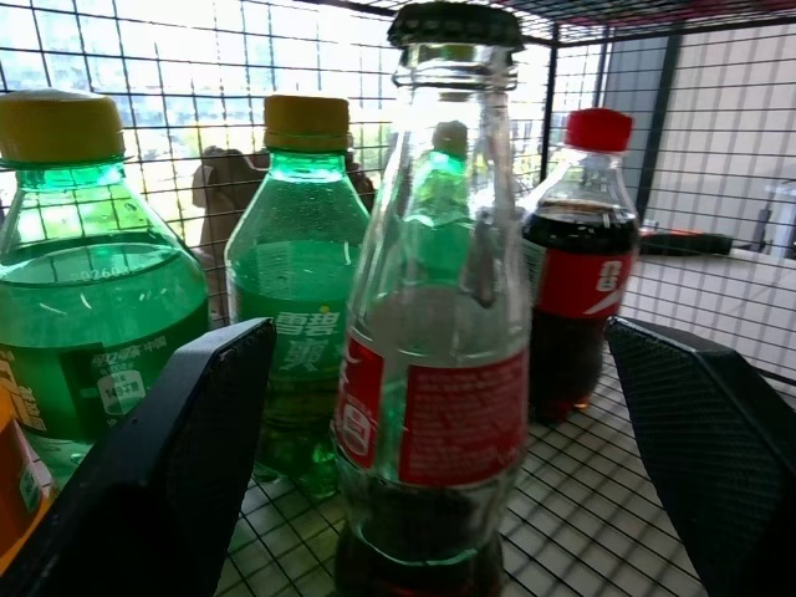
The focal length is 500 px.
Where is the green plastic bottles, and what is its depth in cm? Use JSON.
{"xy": [294, 285], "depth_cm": 16.9}
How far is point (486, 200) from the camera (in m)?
0.12
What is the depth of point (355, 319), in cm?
12.2
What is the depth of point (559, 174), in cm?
24.4
